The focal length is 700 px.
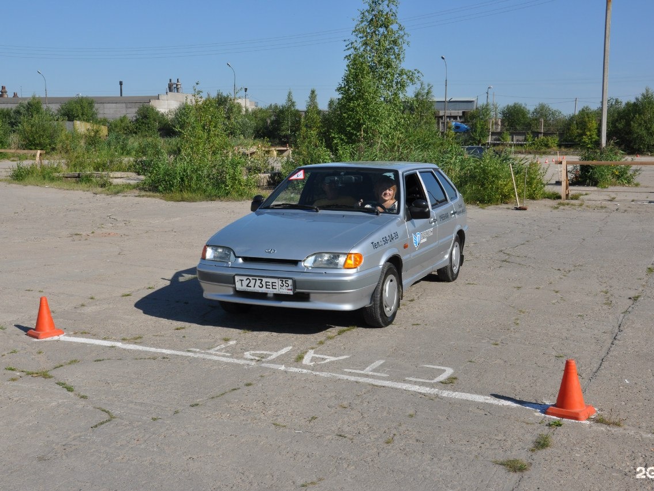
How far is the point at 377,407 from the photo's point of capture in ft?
15.7

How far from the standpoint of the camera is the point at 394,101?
2300 centimetres

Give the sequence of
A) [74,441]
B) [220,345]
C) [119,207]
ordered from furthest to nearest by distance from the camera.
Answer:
[119,207] → [220,345] → [74,441]

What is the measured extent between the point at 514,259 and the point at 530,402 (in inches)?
253

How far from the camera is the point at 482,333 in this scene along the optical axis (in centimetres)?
679

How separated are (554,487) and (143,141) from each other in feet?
118

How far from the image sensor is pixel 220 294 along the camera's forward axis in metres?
6.73

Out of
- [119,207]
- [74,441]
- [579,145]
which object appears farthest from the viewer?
[579,145]

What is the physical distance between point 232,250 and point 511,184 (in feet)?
49.6

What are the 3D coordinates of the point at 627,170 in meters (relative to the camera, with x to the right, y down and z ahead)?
(11.52, -2.89, 27.01)

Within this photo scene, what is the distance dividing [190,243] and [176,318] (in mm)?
5255

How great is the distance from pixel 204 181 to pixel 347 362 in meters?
16.3

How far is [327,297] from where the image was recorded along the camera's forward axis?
6337 millimetres

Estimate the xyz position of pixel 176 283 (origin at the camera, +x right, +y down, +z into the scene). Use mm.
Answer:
(-1951, 497, 9018)

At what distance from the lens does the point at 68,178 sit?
26.3 m

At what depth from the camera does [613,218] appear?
1692cm

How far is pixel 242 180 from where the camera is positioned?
21.4 meters

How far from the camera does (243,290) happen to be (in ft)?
21.4

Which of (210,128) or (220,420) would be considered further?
(210,128)

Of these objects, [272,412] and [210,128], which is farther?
[210,128]

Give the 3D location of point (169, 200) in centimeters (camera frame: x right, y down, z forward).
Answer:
(-465, -134, 2052)

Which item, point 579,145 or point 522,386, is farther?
point 579,145

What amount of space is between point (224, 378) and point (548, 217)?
13.4 meters
